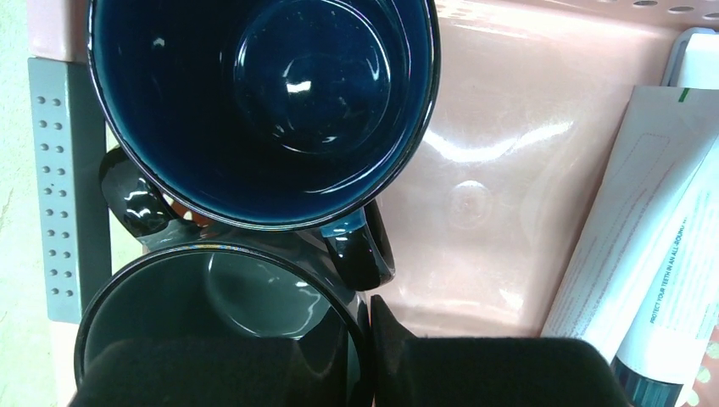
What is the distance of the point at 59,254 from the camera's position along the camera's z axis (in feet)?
0.359

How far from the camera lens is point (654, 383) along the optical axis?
3.1 centimetres

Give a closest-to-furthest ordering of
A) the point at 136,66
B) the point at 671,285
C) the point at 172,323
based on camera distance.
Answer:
the point at 136,66
the point at 172,323
the point at 671,285

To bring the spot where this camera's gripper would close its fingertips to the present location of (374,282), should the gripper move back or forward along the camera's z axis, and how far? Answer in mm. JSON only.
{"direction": "back", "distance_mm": 29}

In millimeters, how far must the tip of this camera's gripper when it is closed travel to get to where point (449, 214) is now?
71

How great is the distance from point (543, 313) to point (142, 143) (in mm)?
205

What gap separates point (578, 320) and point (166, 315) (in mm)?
181

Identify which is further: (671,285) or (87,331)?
(671,285)

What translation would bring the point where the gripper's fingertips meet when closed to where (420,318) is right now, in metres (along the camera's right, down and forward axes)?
(0.033, 0.026, 0.060)

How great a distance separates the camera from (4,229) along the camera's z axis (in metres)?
0.196

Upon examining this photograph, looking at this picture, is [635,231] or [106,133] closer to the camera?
[106,133]

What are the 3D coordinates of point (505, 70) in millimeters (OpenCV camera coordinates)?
(65, -64, 171)

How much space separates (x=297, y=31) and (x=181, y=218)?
97 millimetres

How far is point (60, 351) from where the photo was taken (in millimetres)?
118

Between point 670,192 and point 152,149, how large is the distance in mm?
188

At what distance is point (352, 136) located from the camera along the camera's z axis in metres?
0.171

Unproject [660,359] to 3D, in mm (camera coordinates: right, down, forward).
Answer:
(137, 70, 169)

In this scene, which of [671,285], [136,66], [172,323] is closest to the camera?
[136,66]

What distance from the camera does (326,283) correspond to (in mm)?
105

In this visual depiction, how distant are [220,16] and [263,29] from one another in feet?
0.074

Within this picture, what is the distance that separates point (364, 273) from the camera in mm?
116

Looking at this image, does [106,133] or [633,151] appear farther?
[633,151]

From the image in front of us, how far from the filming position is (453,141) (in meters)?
0.180

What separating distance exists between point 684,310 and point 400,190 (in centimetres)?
13.9

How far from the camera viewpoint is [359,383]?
0.108 metres

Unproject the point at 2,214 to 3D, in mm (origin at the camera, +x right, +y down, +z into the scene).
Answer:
(-194, 3, 194)

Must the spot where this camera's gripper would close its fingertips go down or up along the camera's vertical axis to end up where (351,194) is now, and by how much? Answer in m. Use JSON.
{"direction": "up", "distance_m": 0.040}
